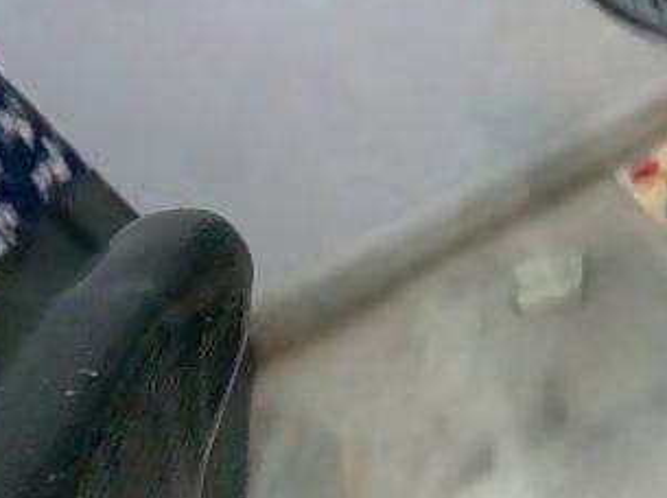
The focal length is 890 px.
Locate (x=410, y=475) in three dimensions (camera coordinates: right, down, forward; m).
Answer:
(0.102, 0.299, 1.178)

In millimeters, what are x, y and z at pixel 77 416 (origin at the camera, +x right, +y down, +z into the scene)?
(-18, 12, 66)

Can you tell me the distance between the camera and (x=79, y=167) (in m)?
1.15

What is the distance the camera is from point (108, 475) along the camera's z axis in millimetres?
68

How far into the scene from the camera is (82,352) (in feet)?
0.23

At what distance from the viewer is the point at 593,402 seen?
3.552 feet

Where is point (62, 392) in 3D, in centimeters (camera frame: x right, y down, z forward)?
(-1.9, 1.0, 6.7)

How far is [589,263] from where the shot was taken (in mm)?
1254

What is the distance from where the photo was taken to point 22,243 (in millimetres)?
1182

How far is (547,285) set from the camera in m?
1.26

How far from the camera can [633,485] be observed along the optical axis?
97.3 centimetres

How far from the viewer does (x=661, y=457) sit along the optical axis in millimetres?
975
